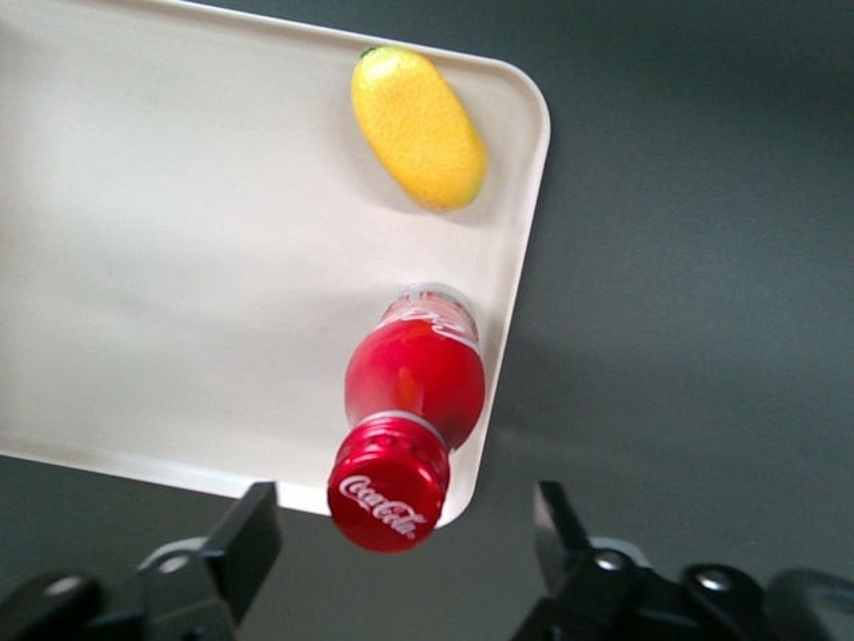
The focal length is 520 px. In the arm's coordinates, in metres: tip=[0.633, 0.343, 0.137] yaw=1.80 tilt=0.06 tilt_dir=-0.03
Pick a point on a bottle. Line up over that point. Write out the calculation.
Bottle: at (414, 379)
Where the gripper would land: (421, 366)
Offset right in the picture ~ 0.004 m
Offset up in the picture ~ 0.033 m (measured in the arm's xy plane; from this camera angle, the point appears below the landing spot)
Picture right, in the arm's axes = (cos(yaw), sin(yaw)) = (cos(1.80), sin(1.80)) = (-0.227, 0.974)
Picture up, in the arm's axes = (-sin(yaw), cos(yaw)) = (-0.974, -0.227)
Move = offset right * picture right + offset up * picture up = 0.004 * (-0.227, 0.974) + 0.033 * (-0.974, -0.227) = (-0.033, -0.004) m
Target = tip + move = (0.633, 0.343) + (-0.033, -0.004) = (0.600, 0.339) m
Length of the move = sqrt((-0.033)**2 + (-0.004)**2) = 0.033 m
Lined up before moving (within 0.02 m)? 0.033 >= 0.02, so no
